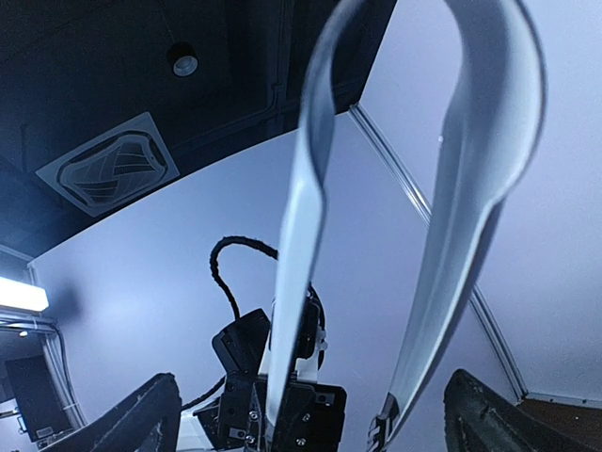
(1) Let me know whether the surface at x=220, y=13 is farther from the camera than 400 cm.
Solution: no
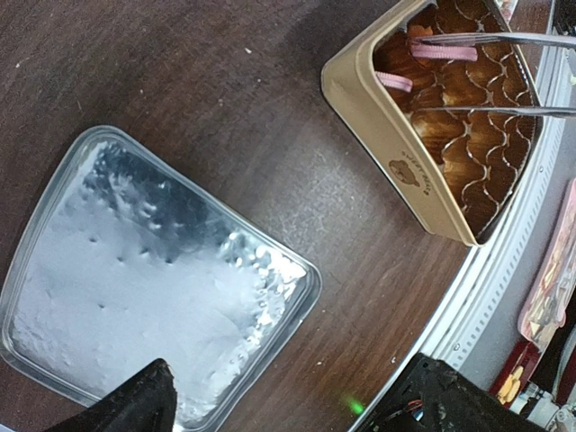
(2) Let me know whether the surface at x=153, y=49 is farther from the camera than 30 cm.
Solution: no
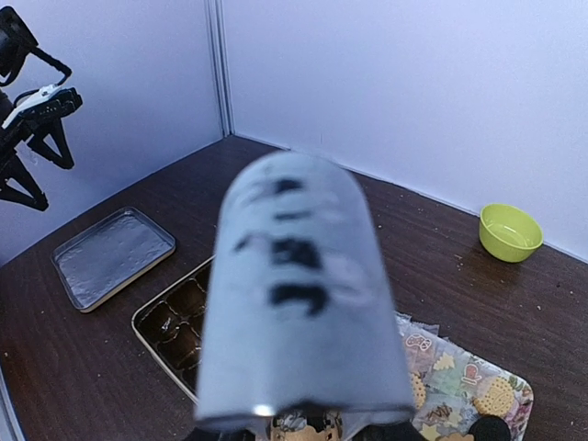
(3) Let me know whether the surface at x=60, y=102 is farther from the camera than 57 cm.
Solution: no
